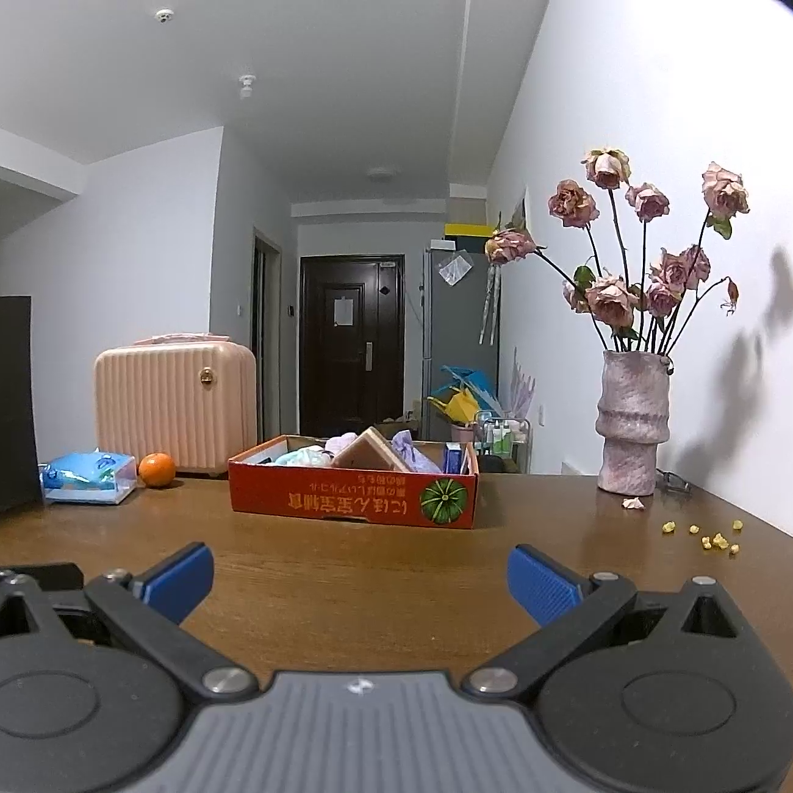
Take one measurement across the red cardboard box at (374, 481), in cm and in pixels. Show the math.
Real span ≈ 32.0 cm
Edge pixels: (229, 474), (476, 487)
Span in the image = √((476 - 229)² + (487 - 474)²) = 247 px
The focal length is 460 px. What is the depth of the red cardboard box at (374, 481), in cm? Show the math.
Depth = focal length · real span / span in the image = 460 · 32.0 / 247 = 59.6 cm
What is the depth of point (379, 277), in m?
4.857
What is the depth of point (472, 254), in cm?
302.8
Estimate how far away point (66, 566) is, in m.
0.162
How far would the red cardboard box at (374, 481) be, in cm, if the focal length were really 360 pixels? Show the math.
Depth = focal length · real span / span in the image = 360 · 32.0 / 247 = 46.6 cm
